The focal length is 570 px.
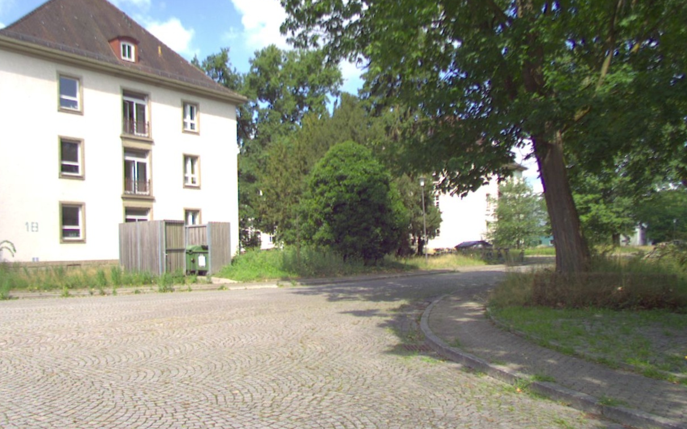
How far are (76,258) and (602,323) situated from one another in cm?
2757

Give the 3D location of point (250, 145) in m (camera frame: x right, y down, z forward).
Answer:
(-9.50, -6.77, 57.04)

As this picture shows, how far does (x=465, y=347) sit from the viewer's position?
841cm

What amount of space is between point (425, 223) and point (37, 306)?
28.6 metres

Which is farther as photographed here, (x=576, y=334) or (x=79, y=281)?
(x=79, y=281)

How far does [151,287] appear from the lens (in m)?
22.3

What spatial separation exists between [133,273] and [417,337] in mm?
15556

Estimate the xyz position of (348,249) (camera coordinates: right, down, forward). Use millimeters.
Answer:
(228, 1803, 30078)

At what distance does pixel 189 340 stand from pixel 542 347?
17.8ft

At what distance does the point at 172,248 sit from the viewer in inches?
928

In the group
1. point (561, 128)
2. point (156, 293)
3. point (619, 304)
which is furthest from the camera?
point (156, 293)

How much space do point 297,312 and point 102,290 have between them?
417 inches

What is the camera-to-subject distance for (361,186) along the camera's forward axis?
2963 cm

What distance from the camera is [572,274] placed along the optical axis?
1561 cm

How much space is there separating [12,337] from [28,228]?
21255mm

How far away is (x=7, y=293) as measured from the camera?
19497 mm

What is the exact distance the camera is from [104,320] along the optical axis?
39.1ft

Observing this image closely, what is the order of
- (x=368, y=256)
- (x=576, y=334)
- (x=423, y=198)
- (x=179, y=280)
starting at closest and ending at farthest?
(x=576, y=334) < (x=179, y=280) < (x=368, y=256) < (x=423, y=198)

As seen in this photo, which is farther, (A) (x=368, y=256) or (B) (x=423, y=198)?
(B) (x=423, y=198)

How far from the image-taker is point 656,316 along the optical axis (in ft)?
34.2

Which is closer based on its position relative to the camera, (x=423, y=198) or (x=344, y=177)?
(x=344, y=177)

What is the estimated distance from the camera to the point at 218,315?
12.9 metres

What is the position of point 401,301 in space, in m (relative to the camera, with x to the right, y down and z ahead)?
(1.63, 2.41, 16.29)
